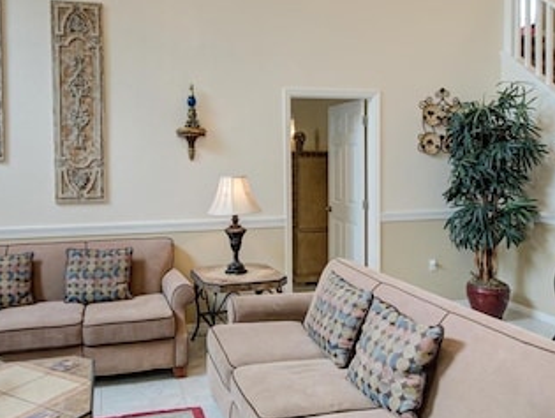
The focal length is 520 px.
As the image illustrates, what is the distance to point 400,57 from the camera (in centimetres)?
505

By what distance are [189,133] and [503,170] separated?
8.98 feet

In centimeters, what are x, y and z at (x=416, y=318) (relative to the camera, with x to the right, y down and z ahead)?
(62, 49, 243)

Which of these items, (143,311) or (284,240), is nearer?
(143,311)

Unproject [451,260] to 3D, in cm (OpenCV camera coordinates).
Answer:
(173, 50, 540)

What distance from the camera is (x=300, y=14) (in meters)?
4.67

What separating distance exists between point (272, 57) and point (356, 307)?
272 centimetres

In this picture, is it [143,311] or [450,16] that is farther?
[450,16]

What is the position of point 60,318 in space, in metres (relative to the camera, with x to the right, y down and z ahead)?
(-1.43, 0.71, 3.39)

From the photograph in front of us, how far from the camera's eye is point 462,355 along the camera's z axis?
2.11 metres

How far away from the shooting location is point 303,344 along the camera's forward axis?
287 centimetres

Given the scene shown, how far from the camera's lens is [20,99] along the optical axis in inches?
157

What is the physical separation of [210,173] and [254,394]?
2494 mm

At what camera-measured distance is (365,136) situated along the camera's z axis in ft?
16.7

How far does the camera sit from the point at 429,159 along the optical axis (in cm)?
521

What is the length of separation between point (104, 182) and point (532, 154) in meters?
3.66

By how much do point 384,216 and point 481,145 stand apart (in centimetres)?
106

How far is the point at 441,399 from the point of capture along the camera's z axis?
2.09m

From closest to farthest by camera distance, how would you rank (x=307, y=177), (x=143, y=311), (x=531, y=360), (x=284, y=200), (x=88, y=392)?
(x=531, y=360)
(x=88, y=392)
(x=143, y=311)
(x=284, y=200)
(x=307, y=177)

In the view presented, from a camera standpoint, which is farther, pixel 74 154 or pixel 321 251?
pixel 321 251

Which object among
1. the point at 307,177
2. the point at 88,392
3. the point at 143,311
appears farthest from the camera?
the point at 307,177

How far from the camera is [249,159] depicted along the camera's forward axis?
459cm

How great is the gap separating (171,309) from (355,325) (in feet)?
4.94
